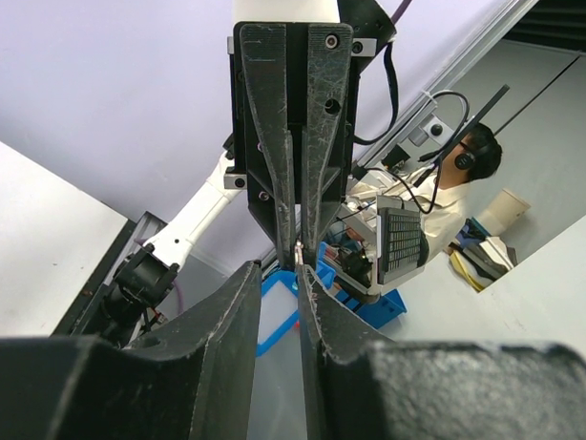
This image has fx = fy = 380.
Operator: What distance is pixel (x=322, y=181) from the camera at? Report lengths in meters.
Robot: 0.174
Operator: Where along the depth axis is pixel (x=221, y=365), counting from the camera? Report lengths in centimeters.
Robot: 7.3
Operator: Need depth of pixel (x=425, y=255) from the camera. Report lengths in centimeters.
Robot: 103.8
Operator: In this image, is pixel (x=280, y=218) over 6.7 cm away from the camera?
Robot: Yes.
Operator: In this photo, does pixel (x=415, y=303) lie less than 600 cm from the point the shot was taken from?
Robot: Yes.
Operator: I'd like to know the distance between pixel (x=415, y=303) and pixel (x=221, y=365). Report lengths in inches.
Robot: 120.6
